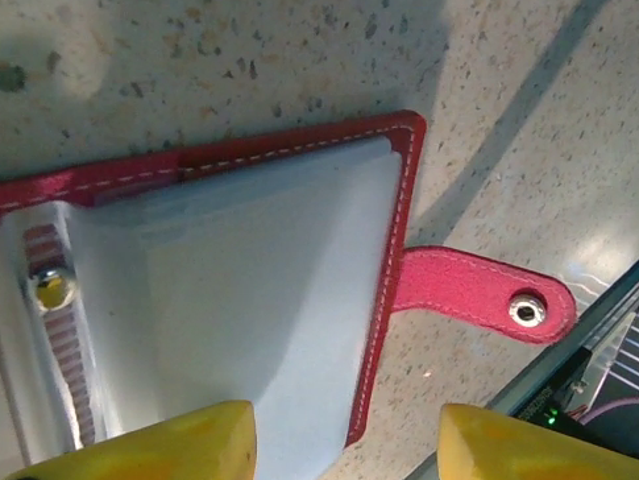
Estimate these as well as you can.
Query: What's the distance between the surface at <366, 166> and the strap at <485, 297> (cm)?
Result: 6.3
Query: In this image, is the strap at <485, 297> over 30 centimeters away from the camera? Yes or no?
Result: no
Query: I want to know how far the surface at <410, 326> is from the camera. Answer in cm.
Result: 16.8
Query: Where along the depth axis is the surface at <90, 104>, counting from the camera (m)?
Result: 0.069
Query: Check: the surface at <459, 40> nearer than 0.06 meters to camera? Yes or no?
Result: no
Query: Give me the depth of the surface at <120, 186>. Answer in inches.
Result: 2.9
